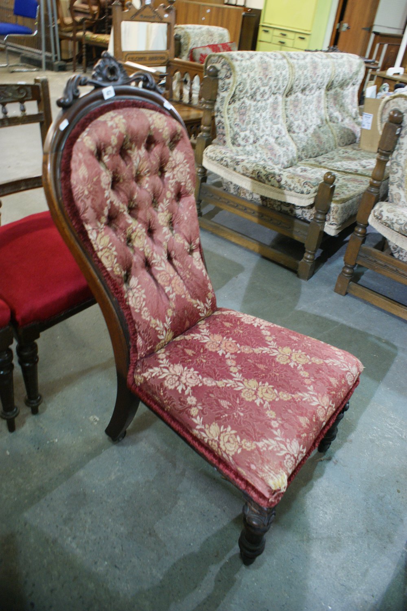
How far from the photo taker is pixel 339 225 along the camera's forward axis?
90.7 inches

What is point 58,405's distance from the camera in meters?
1.48

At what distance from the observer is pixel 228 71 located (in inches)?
90.9

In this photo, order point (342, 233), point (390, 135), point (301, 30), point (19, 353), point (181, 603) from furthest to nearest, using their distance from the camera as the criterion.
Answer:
point (301, 30)
point (342, 233)
point (390, 135)
point (19, 353)
point (181, 603)

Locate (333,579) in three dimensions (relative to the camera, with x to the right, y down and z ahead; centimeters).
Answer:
(35, 73, 111)

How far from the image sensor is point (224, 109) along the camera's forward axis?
2.39m

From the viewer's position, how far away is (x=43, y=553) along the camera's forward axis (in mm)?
1091

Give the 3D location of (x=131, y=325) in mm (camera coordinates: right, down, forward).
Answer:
(-186, 53, 1086)

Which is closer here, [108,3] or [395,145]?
[395,145]

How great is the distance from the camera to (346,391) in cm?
115

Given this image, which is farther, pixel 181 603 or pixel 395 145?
pixel 395 145

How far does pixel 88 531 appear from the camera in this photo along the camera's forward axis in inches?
45.0

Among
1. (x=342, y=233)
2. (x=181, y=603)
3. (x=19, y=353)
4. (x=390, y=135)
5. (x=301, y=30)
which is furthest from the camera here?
(x=301, y=30)

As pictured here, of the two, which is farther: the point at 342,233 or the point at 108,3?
the point at 108,3

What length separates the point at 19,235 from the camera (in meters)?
1.42

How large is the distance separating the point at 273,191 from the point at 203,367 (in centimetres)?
146

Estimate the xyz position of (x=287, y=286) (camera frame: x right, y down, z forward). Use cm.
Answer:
(46, -11, 231)

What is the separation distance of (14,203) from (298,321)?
6.42 ft

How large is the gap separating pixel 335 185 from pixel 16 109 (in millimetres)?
3704

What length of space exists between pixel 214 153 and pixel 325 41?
470cm

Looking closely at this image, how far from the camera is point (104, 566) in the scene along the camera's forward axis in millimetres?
1076

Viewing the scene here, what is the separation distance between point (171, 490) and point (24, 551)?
1.36 ft

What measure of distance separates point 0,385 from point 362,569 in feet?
3.75
